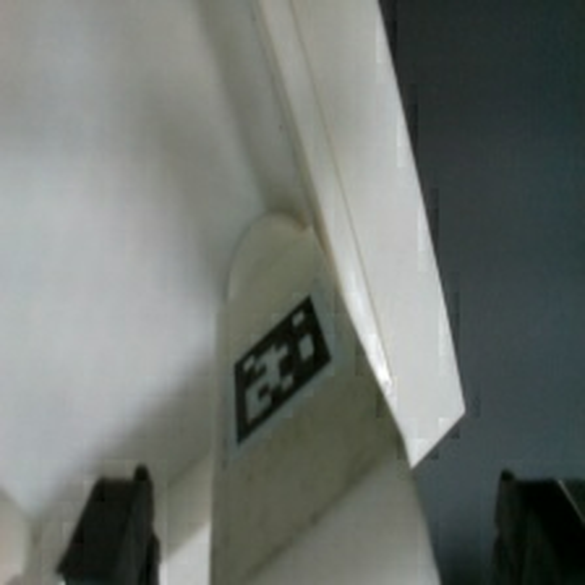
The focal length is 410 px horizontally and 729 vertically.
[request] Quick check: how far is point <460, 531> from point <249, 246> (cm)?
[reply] 12.4 centimetres.
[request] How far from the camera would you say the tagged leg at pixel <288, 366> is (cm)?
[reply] 8.4 centimetres.
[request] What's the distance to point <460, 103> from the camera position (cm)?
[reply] 14.8 centimetres.
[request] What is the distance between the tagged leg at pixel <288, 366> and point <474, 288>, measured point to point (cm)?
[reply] 10.7 centimetres.
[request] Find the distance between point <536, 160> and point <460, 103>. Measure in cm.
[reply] 3.6 centimetres.
